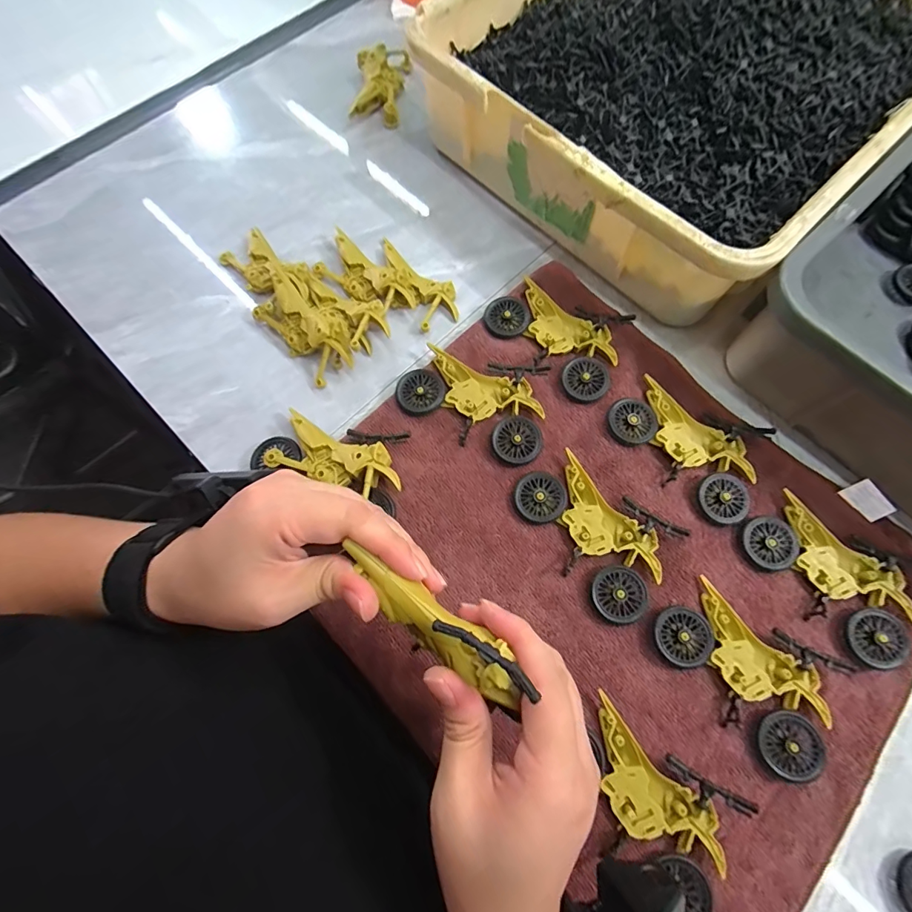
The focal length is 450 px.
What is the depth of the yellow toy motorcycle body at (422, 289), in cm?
39.9
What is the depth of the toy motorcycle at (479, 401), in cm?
35.5
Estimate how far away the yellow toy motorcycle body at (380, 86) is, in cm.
47.2
